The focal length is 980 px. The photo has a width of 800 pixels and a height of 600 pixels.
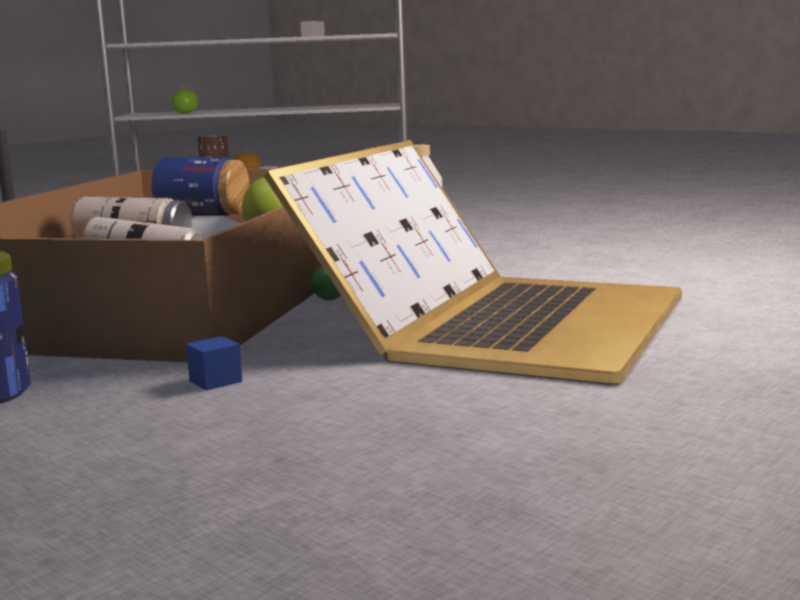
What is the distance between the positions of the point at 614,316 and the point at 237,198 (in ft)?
1.89

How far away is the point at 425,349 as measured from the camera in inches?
36.13

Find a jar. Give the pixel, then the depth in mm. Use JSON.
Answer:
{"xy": [202, 184], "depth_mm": 1312}

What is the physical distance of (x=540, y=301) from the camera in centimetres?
107.6

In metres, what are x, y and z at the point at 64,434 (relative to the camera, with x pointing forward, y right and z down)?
(0.770, -0.264, 0.106)

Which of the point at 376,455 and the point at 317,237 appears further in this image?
the point at 317,237

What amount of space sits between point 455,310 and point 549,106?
9.564 ft

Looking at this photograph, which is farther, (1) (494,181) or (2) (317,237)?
(1) (494,181)

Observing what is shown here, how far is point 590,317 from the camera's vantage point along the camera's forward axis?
1.01m

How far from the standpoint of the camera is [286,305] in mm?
1119

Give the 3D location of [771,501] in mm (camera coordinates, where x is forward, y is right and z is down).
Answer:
(611, 232, 126)

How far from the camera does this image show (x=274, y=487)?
659mm

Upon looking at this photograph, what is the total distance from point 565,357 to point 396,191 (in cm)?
33.1

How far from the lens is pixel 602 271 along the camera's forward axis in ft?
4.17

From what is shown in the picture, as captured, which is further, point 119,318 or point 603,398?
point 119,318

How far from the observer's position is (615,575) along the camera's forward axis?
53.1cm

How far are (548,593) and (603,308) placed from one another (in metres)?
0.56

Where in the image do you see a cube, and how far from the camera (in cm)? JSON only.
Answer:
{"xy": [214, 363], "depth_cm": 86.1}

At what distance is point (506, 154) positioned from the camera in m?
2.84
